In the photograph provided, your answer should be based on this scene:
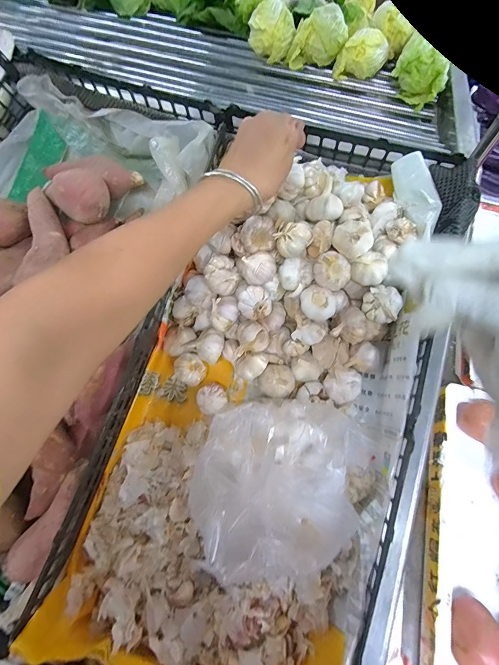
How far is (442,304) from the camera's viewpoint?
21.9 centimetres

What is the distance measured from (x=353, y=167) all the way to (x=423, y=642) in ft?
2.521

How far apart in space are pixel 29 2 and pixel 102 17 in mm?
405

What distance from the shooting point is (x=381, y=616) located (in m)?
0.407

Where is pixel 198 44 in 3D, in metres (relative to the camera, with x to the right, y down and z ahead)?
(-0.154, -0.868, 1.003)

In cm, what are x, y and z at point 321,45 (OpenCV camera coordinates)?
(18.0, -71.8, 83.3)

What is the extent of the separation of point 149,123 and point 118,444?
535 mm

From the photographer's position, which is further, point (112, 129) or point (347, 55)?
point (347, 55)

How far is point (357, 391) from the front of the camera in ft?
1.575

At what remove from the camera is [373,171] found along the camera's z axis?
556 mm

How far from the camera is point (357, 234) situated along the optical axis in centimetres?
42.3

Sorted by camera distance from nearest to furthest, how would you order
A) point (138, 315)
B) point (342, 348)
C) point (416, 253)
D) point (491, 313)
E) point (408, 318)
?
point (491, 313)
point (416, 253)
point (138, 315)
point (408, 318)
point (342, 348)

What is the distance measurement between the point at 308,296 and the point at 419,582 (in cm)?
51.5

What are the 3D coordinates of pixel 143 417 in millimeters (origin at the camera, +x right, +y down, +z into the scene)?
(-165, 132, 518)

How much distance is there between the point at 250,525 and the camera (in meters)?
0.319

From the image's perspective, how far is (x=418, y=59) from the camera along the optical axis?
72.9 cm

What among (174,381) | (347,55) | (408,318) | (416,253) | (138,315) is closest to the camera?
(416,253)

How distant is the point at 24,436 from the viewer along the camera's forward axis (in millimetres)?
224

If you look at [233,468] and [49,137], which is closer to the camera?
[233,468]

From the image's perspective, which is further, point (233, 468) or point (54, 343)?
point (233, 468)

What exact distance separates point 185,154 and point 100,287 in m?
0.393

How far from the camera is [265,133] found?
32.9cm

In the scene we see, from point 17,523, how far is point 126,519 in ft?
0.468
